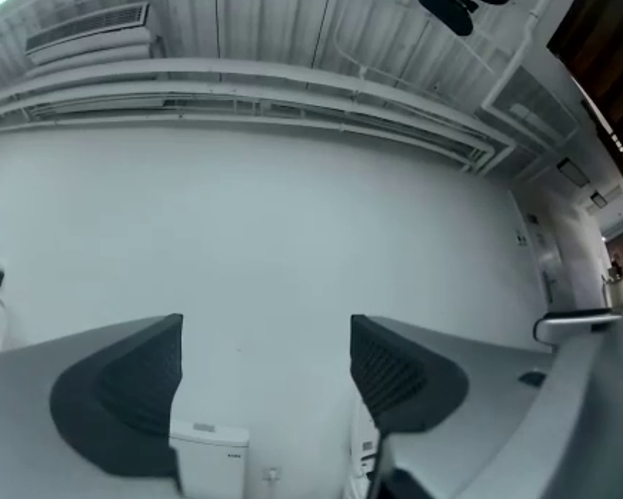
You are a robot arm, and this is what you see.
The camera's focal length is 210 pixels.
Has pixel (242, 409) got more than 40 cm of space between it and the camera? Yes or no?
yes
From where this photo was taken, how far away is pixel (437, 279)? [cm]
Its depth is about 137.6 cm.
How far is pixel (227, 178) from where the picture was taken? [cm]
Estimated at 120.4 cm.
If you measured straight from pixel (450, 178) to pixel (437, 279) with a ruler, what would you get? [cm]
I'd say 104.2 cm.
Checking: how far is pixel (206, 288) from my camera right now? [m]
The camera is 0.973 m from pixel (206, 288).
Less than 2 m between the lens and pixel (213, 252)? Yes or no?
yes
